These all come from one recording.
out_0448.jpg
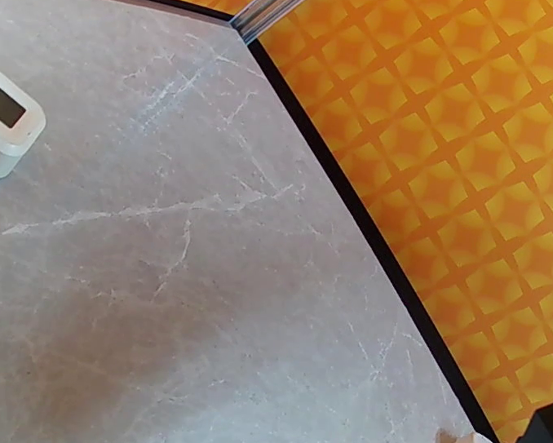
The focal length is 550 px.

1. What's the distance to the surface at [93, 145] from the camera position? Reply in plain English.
In this image, the depth of the surface at [93, 145] is roughly 0.376 metres.
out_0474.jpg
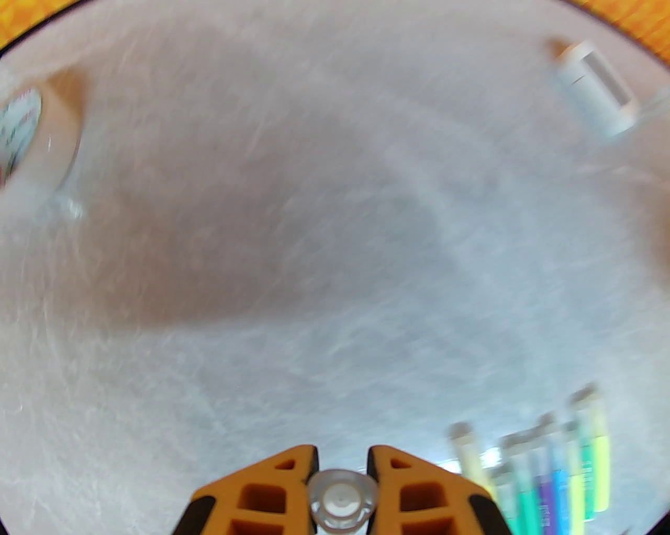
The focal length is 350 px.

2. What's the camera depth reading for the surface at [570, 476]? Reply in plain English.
The distance from the camera to the surface at [570, 476] is 0.178 metres.
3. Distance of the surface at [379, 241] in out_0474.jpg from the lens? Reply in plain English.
The camera depth at the surface at [379, 241] in out_0474.jpg is 0.187 metres.
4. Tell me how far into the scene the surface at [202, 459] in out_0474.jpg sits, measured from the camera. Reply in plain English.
Seen from the camera, the surface at [202, 459] in out_0474.jpg lies at a depth of 0.170 metres.
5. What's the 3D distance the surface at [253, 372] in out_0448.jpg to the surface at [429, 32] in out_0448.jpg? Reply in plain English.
The distance separating the surface at [253, 372] in out_0448.jpg and the surface at [429, 32] in out_0448.jpg is roughly 0.516 metres.
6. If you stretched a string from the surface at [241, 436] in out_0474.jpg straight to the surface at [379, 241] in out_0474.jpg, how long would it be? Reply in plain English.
The Euclidean distance from the surface at [241, 436] in out_0474.jpg to the surface at [379, 241] in out_0474.jpg measures 0.130 metres.
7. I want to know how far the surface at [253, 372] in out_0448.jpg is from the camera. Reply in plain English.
The surface at [253, 372] in out_0448.jpg sits 0.383 metres from the camera.
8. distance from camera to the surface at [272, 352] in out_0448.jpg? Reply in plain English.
The estimated depth of the surface at [272, 352] in out_0448.jpg from the camera is 0.411 metres.
